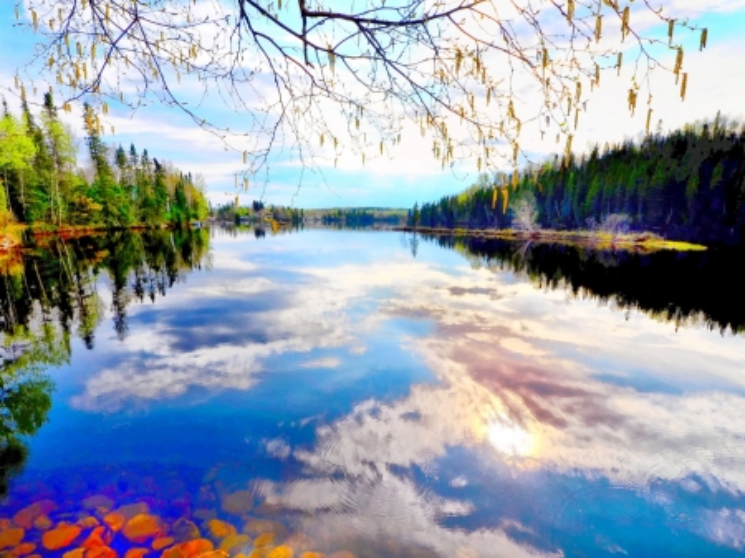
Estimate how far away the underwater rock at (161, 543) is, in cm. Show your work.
Opposite edges: (151, 547), (172, 537)
Physical size: about 35.0 cm
Size in the image = sqrt((172 - 151)^2 + (547 - 537)^2) = 23 px
Focal length: about 390 px
Distance from the camera = focal length * physical size / size in the image = 390 * 35.0 / 23 = 593.5 cm
